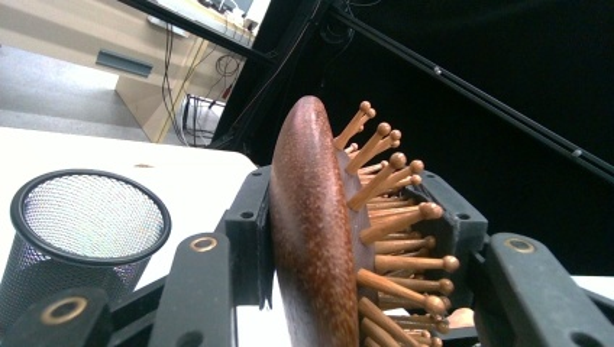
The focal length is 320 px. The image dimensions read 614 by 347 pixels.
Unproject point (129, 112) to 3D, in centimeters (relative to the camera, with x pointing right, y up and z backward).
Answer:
(-100.2, 34.5, -175.7)

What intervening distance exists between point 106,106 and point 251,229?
6.401 feet

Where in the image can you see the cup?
[80,232]

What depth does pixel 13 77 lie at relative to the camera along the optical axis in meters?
1.439

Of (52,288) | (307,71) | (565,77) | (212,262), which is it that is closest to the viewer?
(212,262)

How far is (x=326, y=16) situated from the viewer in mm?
1367

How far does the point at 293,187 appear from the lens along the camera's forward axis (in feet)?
0.251

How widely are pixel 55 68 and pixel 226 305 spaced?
221.3 cm

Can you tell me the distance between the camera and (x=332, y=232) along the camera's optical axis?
0.221ft

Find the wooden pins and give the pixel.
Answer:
(394, 217)

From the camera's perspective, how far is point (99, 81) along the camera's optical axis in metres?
1.845

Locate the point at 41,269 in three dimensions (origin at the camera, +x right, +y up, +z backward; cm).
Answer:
(-15.3, -5.5, -17.9)

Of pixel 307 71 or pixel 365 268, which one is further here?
pixel 307 71

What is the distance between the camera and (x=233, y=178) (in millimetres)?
542

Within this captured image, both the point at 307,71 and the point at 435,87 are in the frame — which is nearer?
the point at 435,87

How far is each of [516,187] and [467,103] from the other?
1.086 ft

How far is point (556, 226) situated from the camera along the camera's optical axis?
3.276 feet

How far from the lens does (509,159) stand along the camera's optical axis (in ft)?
3.453

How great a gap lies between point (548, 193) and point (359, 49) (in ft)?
2.933
